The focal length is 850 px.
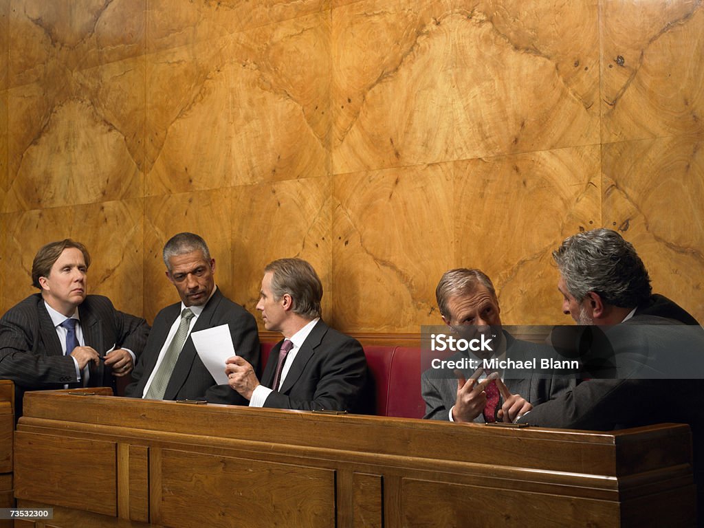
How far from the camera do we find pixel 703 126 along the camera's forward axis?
337cm

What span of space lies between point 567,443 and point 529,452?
11 centimetres

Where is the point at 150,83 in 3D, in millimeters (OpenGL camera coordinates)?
(-1295, 1162, -5453)

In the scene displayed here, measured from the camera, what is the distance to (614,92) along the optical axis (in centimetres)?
363

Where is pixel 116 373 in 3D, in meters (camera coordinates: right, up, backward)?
(-1.29, -0.60, -4.62)

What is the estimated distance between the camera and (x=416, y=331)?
423 centimetres

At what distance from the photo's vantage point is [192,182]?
5199mm

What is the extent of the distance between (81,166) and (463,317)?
3661 millimetres

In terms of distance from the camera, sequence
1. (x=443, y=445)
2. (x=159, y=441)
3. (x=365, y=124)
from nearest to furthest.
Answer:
(x=443, y=445) < (x=159, y=441) < (x=365, y=124)

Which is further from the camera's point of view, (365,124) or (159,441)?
(365,124)

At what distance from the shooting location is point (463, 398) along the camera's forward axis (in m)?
2.44

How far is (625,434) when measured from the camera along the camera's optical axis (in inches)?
81.0

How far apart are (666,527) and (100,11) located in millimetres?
5047

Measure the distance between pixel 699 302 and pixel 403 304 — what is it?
1.46m

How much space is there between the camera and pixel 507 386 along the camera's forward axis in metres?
2.76

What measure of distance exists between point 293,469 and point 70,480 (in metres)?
1.11

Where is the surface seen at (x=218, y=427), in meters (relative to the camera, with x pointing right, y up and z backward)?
(-0.45, -0.55, -2.85)

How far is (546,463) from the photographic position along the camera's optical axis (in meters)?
2.15

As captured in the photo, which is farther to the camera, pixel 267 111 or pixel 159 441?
pixel 267 111

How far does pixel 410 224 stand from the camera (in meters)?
4.27

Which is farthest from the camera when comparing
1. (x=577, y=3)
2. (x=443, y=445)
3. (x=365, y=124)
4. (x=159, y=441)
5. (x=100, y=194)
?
(x=100, y=194)

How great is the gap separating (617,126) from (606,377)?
172cm
